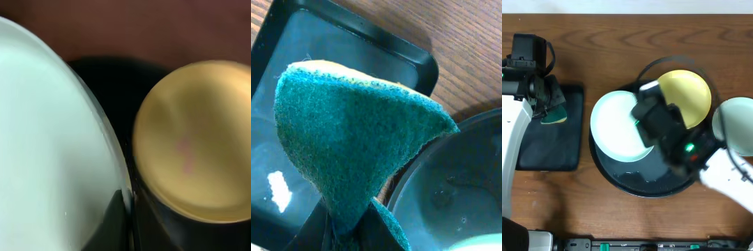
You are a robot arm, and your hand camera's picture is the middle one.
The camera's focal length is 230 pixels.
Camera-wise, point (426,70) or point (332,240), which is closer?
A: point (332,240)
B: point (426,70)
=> A: point (332,240)
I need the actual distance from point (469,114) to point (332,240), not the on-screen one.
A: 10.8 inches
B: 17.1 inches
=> A: 10.8 inches
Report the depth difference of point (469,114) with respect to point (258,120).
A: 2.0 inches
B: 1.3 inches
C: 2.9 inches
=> A: 2.0 inches
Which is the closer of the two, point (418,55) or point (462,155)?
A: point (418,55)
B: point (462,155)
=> A: point (418,55)
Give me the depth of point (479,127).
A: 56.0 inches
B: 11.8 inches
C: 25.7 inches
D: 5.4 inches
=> B: 11.8 inches
